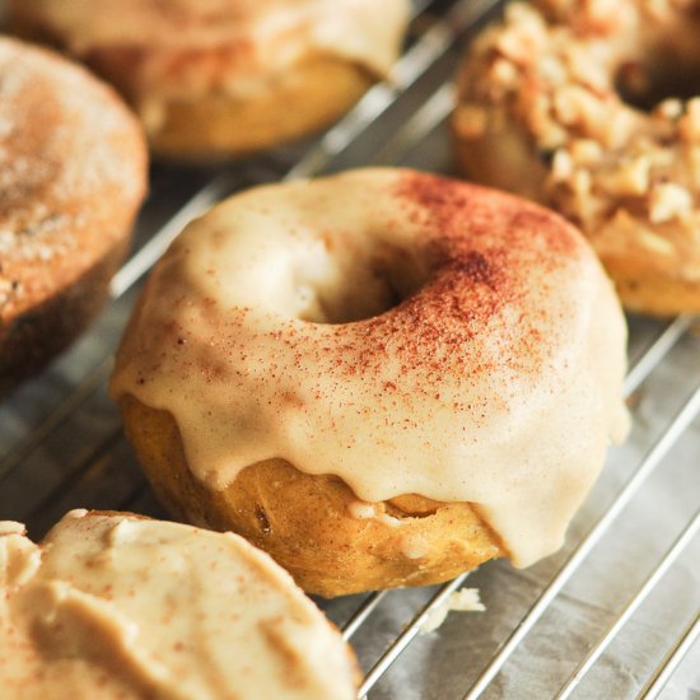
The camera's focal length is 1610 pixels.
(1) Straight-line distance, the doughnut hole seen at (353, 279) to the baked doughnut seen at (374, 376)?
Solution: 3 cm
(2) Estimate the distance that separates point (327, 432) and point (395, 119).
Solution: 13 cm
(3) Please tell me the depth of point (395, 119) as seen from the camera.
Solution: 35 cm
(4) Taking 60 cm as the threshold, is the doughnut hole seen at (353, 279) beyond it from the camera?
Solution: nope
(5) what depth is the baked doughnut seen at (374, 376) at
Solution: 24 cm
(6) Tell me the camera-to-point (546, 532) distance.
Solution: 24 cm
